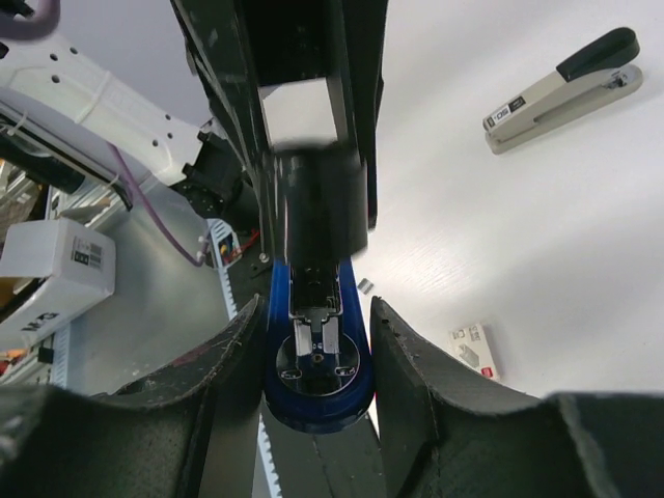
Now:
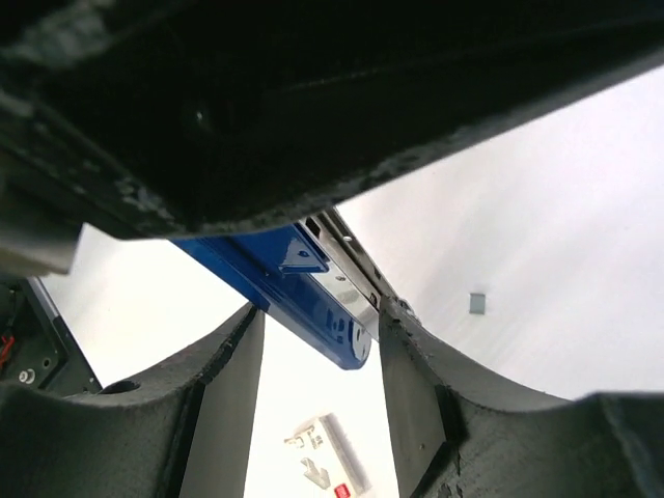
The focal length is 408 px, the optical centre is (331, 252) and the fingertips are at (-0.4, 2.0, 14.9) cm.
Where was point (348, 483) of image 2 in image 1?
[492, 368]
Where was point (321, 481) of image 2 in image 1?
[472, 362]
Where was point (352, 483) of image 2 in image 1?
[496, 368]
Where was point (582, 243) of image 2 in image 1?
out of view
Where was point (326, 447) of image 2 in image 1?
[481, 341]
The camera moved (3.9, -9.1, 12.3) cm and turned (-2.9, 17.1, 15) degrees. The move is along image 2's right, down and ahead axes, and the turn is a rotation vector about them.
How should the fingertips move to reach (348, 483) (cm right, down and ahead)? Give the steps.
Same point in image 1: (492, 368)
Lens distortion: small
Without the rotation = (492, 368) rotated by (2.9, -17.1, -15) degrees = (382, 312)
Shift in y = 312 - 483 = -171 px
Pixels from centre = 312 - 252 = 60 px
Depth = (focal length * move down - pixels from centre * move ahead) / shift = (408 * (-9.1) - 60 * 12.3) / (-171) = (-3712.8 - 738) / (-171) = -4450.8 / (-171) = 26.0 cm
Right of the camera ≈ 1.0 cm
Down from the camera ≈ 14.9 cm
Offset = (right, down, depth) - fingertips = (1.0, 14.9, 26.0) - (-0.4, 2.0, 14.9) = (1.4, 12.9, 11.1) cm
Between the fingers? no
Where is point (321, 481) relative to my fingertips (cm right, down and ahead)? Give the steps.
Same point in image 1: (472, 362)
Lens distortion: small
Without the rotation = (472, 362) rotated by (2.9, -17.1, -15) degrees = (364, 312)
Shift in y = 312 - 481 = -169 px
Pixels from centre = 312 - 252 = 60 px
Depth = (focal length * move down - pixels from centre * move ahead) / shift = (408 * (-9.1) - 60 * 12.3) / (-169) = (-3712.8 - 738) / (-169) = -4450.8 / (-169) = 26.3 cm
Right of the camera ≈ -0.7 cm
Down from the camera ≈ 15.0 cm
Offset = (right, down, depth) - fingertips = (-0.7, 15.0, 26.3) - (-0.4, 2.0, 14.9) = (-0.3, 13.0, 11.4) cm
Between the fingers? no
